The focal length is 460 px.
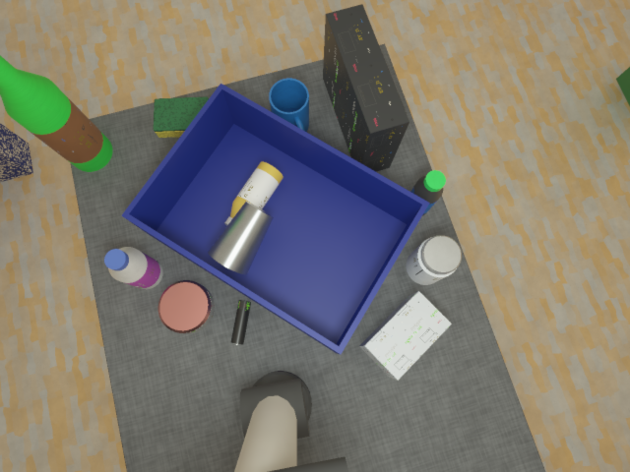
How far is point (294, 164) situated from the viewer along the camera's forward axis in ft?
2.724

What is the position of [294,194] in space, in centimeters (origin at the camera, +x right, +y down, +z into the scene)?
(-3.6, -7.4, 81.7)

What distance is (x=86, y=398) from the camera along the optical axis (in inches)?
61.62

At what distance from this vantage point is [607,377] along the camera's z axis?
5.240ft

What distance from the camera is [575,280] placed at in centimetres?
167.5

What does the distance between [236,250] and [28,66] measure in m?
1.703

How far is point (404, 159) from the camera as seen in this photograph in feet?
2.748

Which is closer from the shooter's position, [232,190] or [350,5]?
[232,190]

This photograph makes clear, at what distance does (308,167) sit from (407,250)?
22.8 centimetres

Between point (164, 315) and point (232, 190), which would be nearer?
point (164, 315)

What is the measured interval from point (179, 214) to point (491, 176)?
1.340 metres

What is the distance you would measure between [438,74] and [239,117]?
1318 millimetres

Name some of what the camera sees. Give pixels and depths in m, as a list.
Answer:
- box [405,335]: 0.689 m
- bottle [257,188]: 0.769 m

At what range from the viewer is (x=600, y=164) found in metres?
1.782

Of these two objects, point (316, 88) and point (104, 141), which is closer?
point (104, 141)

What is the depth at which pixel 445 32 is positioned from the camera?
6.279 feet

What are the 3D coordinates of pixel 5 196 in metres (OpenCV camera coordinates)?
(-1.163, -0.150, 1.731)

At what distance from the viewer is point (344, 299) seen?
774 millimetres
